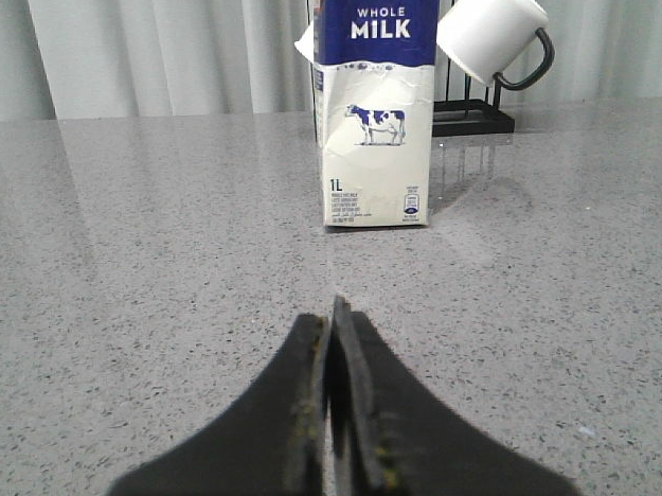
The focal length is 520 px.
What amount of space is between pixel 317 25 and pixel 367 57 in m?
0.044

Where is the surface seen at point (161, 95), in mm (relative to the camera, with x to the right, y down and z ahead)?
(-245, -220, 746)

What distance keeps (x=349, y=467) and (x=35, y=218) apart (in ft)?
1.356

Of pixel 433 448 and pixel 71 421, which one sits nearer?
pixel 433 448

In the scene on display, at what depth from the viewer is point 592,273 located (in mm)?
298

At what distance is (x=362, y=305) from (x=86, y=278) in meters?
0.174

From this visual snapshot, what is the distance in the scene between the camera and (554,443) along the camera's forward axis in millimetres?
193

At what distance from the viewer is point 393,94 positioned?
32.1 cm

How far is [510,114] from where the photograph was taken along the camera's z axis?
670mm

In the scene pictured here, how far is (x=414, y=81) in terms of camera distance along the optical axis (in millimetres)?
317

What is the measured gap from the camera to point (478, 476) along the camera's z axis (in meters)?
0.062

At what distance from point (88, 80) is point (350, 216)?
56.2 cm

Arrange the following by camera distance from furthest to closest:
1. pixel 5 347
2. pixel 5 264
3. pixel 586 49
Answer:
pixel 586 49 → pixel 5 264 → pixel 5 347

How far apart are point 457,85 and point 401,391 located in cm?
71.2

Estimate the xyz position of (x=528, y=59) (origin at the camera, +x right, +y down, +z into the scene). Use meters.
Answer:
(0.273, -0.260, 0.715)

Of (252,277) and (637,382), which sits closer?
(637,382)

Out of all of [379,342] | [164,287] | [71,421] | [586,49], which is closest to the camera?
[379,342]

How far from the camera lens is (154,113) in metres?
0.762

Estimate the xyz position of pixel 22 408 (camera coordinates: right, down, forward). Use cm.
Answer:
(-13.0, 6.7, 22.3)

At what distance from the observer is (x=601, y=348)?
239 millimetres

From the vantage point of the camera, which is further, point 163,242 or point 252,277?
point 163,242

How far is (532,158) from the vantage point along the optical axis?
0.498 meters

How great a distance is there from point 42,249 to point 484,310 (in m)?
0.298
